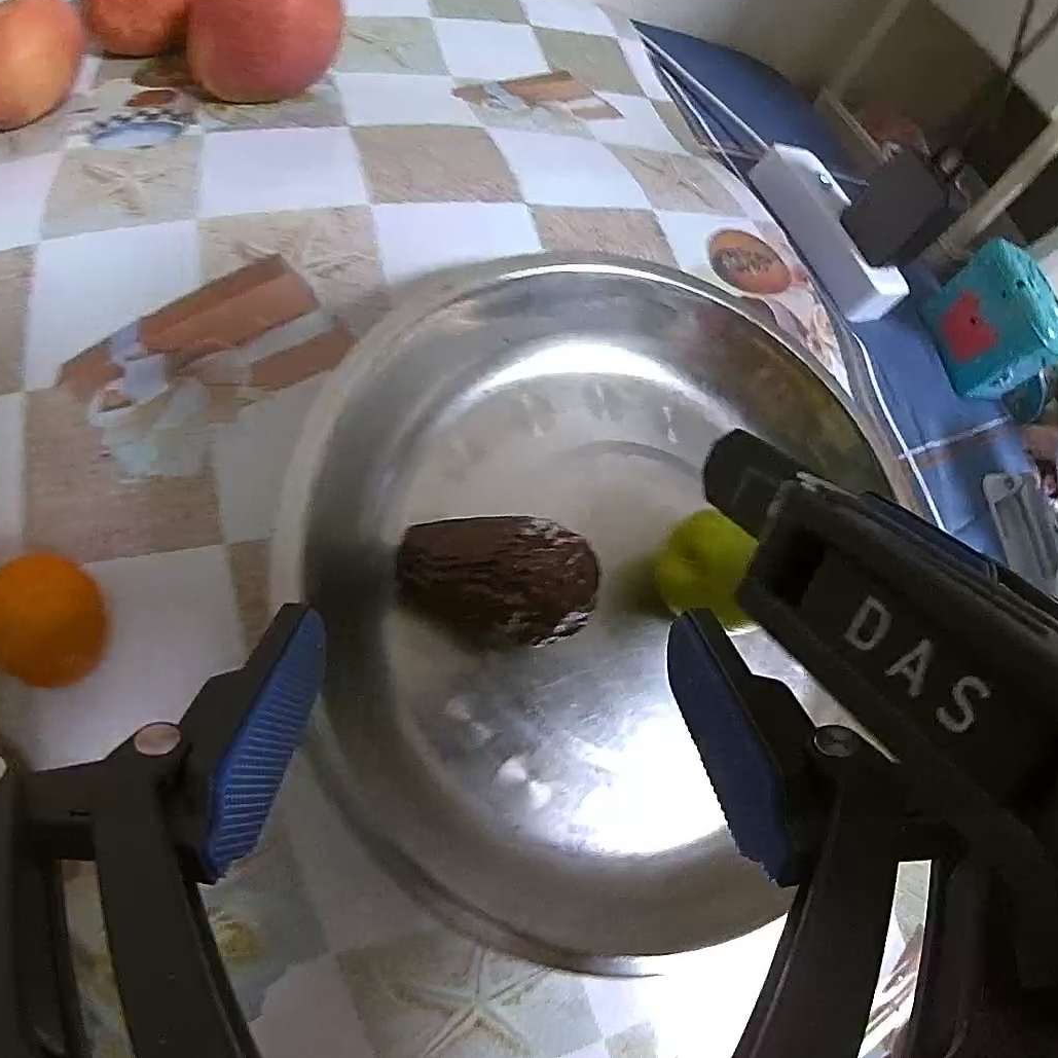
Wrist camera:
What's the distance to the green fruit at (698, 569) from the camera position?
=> 181 mm
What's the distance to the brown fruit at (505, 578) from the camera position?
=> 160 mm
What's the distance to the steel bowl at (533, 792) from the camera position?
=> 164 mm
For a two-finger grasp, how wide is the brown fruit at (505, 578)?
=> 34 mm
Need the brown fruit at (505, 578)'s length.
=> 54 mm
